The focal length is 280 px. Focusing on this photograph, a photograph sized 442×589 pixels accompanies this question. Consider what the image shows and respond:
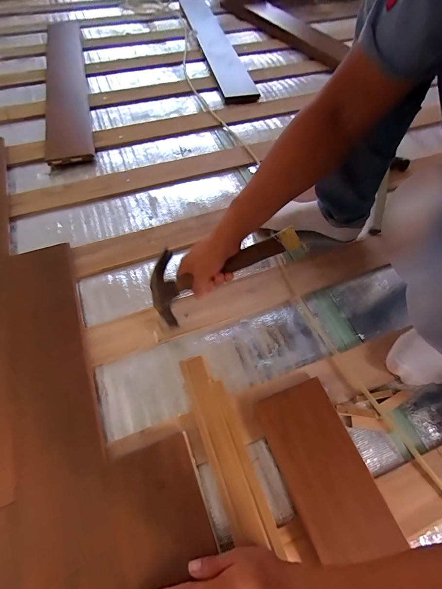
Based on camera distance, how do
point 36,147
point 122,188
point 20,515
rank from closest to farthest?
point 20,515
point 122,188
point 36,147

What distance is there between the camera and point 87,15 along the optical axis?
4.151 ft

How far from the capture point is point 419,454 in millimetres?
451

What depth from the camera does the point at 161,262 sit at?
1.731 ft

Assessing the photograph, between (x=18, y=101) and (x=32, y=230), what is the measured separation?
2.209 ft

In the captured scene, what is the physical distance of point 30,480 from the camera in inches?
16.03

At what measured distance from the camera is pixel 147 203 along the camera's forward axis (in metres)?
0.718

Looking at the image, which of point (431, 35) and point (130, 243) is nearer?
point (431, 35)

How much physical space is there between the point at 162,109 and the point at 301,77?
54.1cm

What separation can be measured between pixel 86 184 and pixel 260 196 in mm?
498

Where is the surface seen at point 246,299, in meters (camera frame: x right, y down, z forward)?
(0.052, 0.010, 0.575)

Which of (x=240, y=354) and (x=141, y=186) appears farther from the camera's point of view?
(x=141, y=186)

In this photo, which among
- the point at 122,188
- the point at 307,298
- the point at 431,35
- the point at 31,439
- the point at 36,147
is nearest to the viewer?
the point at 431,35

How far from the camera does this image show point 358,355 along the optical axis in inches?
20.92

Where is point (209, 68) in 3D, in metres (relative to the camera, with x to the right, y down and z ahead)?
(-0.045, -0.840, 1.080)

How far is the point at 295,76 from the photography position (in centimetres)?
106.1

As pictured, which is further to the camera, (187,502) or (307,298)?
(307,298)

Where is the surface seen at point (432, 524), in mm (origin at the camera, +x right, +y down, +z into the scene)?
(302, 330, 401)

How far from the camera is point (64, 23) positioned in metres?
1.223

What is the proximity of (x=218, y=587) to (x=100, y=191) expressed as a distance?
0.770 meters

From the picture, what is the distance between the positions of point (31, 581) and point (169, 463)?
8.08 inches

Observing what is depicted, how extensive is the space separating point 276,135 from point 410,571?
940 mm

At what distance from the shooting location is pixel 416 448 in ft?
1.501
